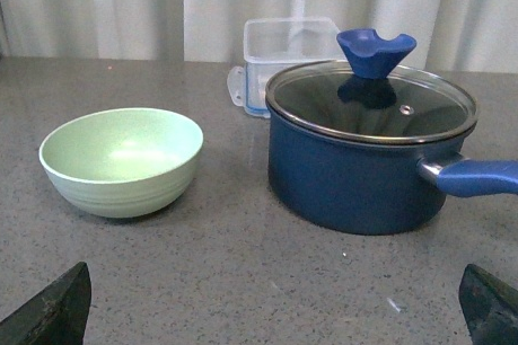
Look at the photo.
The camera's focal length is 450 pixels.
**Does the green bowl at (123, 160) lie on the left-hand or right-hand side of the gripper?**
left

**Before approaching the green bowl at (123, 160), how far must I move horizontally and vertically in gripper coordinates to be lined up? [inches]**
4 to the left, 5 down

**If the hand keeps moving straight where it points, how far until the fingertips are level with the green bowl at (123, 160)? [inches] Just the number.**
12

